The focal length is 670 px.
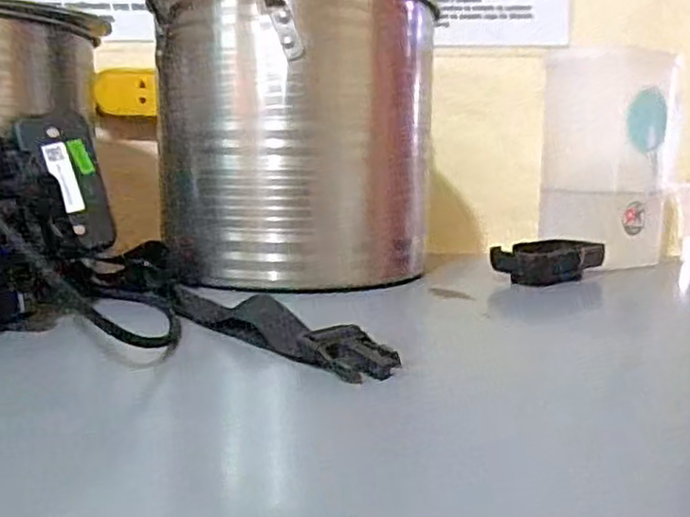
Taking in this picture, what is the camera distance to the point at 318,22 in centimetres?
49.4

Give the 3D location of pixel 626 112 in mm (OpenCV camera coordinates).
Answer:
(240, -125, 573)

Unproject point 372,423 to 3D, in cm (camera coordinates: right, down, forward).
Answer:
(2.3, 13.8, 56.3)

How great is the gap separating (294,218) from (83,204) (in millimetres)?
151

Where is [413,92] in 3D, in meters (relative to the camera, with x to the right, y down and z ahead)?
(0.054, -0.130, 0.526)

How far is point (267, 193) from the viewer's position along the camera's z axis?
1.687 feet

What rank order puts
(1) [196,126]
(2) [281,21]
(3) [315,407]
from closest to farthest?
1. (2) [281,21]
2. (1) [196,126]
3. (3) [315,407]

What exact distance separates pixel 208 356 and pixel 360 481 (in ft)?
0.545

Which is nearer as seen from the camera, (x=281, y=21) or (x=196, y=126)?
(x=281, y=21)

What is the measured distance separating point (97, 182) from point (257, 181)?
0.381 ft

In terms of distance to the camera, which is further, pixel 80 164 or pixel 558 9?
pixel 558 9

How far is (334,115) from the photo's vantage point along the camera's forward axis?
515mm

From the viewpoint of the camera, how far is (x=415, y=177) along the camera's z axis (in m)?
0.535

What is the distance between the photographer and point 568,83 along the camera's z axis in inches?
23.15

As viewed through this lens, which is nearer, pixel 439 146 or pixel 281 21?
pixel 281 21

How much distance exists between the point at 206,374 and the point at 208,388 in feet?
0.042

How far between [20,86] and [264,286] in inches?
9.58

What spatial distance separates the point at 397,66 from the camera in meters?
0.515

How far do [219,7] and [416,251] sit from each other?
0.241 meters

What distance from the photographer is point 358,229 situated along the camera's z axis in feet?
1.724

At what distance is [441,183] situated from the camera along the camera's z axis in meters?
0.799

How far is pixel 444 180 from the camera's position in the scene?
0.799 meters

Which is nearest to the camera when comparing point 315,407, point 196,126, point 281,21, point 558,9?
point 281,21
